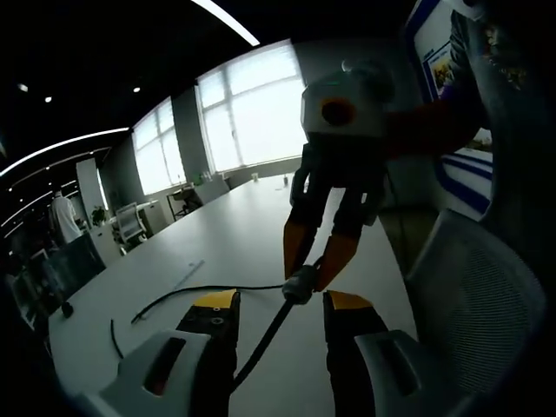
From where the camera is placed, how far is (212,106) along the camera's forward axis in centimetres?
264.8

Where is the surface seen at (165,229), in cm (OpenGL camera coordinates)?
(-73.9, -12.5, -100.7)

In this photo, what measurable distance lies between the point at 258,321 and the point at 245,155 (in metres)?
2.73

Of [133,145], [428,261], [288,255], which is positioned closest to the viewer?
[288,255]

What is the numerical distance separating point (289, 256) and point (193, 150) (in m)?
3.59

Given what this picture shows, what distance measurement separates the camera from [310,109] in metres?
0.13

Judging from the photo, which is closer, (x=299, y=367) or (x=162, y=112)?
(x=299, y=367)

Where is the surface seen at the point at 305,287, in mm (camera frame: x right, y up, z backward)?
(17, -54, -120)

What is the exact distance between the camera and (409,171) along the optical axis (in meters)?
1.97

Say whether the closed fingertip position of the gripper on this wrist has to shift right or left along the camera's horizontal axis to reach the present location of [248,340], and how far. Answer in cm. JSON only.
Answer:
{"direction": "left", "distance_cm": 6.2}

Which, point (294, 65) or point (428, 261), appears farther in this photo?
point (294, 65)

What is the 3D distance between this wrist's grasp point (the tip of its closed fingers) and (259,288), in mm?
310

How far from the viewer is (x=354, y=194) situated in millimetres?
144

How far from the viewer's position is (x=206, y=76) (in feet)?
8.09

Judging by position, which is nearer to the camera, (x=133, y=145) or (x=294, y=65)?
(x=294, y=65)

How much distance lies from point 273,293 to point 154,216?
139.98 inches

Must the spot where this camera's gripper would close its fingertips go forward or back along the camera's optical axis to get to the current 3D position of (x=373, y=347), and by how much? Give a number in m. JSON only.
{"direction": "back", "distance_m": 0.067}

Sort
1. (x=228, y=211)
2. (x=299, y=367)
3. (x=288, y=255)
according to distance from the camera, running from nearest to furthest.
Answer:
(x=288, y=255) < (x=299, y=367) < (x=228, y=211)

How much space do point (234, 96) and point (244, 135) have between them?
0.69m

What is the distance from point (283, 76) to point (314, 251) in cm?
256.4

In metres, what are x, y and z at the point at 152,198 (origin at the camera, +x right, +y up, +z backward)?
(-3.335, 0.303, -3.930)

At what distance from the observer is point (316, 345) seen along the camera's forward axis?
0.23 m

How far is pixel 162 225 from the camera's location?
10.293ft

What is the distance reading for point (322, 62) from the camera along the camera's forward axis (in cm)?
179.7

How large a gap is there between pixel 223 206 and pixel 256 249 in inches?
30.09

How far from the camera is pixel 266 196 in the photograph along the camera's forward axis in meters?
1.25

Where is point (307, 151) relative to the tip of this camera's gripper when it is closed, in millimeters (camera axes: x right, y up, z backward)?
(23, 116, -58)
